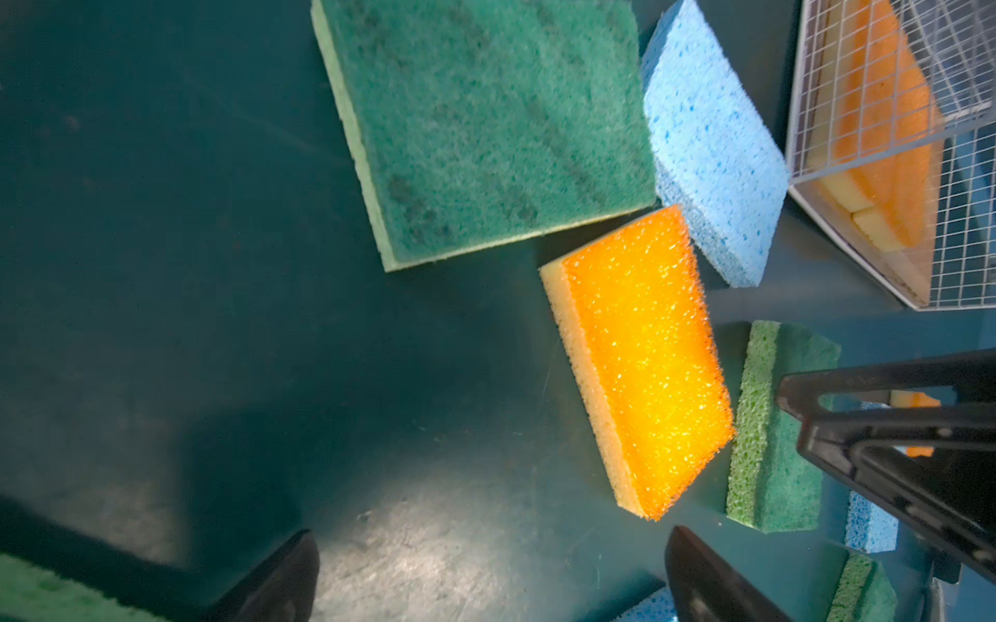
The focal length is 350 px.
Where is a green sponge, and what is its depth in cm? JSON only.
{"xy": [489, 98], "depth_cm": 10.5}
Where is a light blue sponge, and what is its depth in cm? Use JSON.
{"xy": [873, 525], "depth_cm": 28.3}
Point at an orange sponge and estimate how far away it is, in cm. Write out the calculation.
Position in the image: (624, 290)
Endpoints: (608, 235), (691, 481)
Span in the image = sqrt((691 - 608)**2 + (481 - 235)**2) = 260 px
Actual span ~ 10.6 cm
Distance from the camera = focal length * actual span / span in the image = 350 * 10.6 / 260 = 14.3 cm
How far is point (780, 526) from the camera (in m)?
0.20
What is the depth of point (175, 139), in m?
0.09
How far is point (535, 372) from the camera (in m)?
0.14
